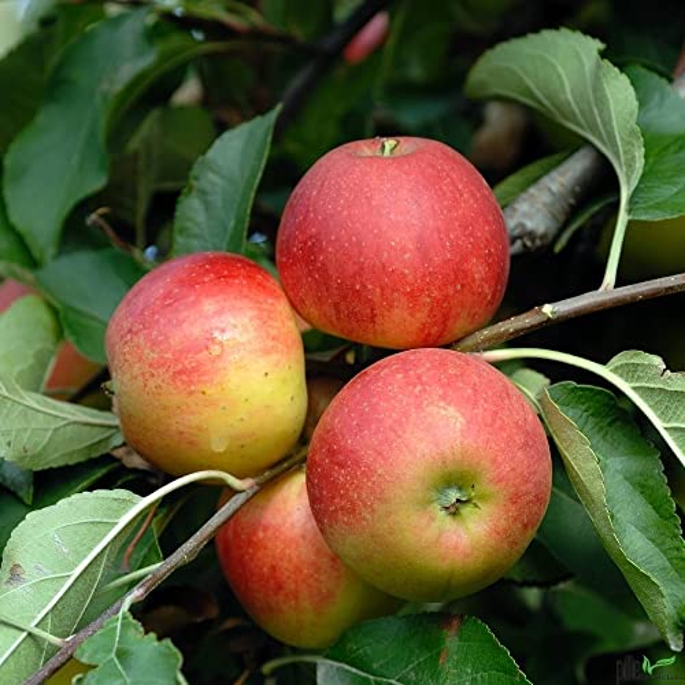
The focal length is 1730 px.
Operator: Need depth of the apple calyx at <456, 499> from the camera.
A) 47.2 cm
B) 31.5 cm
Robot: A
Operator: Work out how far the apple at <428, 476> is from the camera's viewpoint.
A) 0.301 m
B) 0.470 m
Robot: B
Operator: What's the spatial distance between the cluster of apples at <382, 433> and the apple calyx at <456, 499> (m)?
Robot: 0.027 m
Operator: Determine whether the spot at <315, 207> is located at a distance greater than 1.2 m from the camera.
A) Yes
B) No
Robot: B
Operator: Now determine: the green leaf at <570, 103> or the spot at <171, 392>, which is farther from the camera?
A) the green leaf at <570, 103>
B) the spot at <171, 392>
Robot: A
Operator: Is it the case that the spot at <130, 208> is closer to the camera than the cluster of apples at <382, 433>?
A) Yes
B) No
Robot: B
